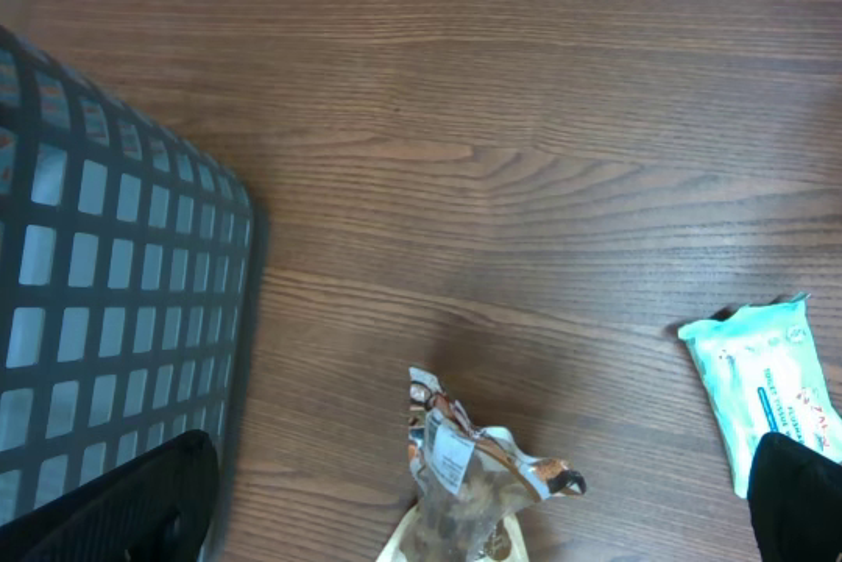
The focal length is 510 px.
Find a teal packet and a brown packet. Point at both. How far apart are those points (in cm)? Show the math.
Teal packet: pixel (752, 350), depth ≈ 32.5 cm
Brown packet: pixel (482, 481), depth ≈ 30.9 cm
Gap in the image plane ≈ 19.1 cm
Depth gap = 32.5 - 30.9 = 1.6 cm
Distance = sqrt(gap in the image plane^2 + depth gap^2) = sqrt(19.1^2 + 1.6^2) = 19.2 cm
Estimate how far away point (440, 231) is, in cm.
40.3
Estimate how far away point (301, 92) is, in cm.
43.3
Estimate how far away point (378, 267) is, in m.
0.41
